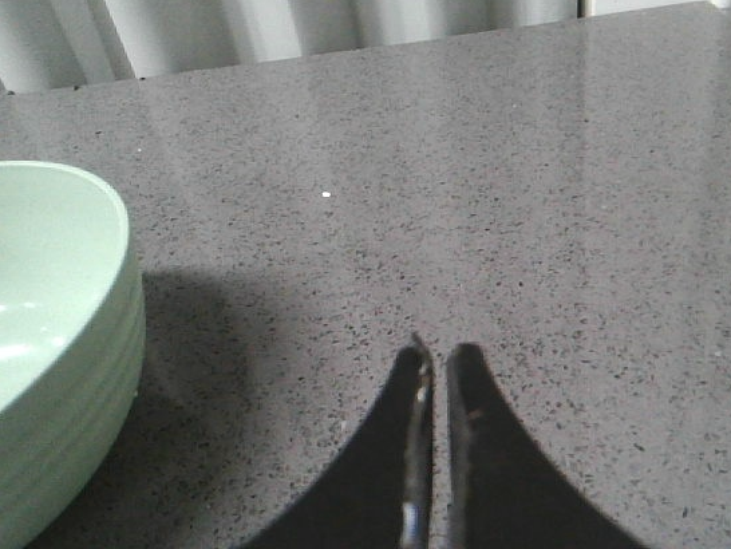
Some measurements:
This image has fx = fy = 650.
Q: Looking down the gripper's axis, how far ahead of the tips is the bowl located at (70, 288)?
1) 307 millimeters
2) 516 millimeters
3) 109 millimeters
4) 183 millimeters
A: 4
Q: Is the bowl positioned to the left or right of the gripper in this frame?
1) left
2) right
A: 1
